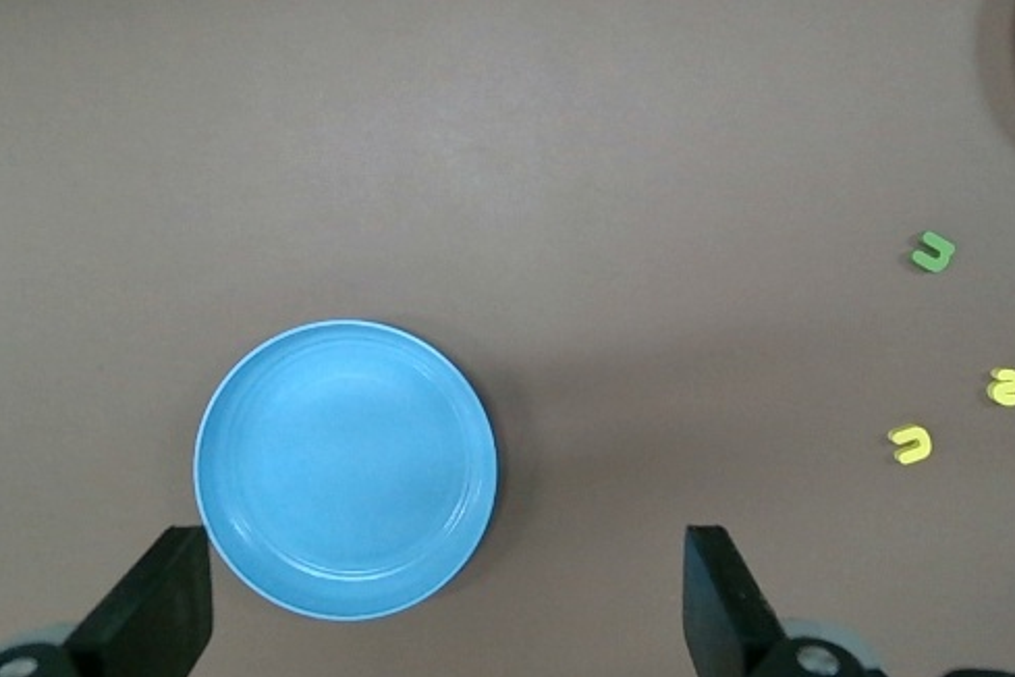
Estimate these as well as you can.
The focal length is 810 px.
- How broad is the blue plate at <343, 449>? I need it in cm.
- Somewhere near 19.8 cm.
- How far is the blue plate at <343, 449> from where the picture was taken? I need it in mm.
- 542 mm or so.
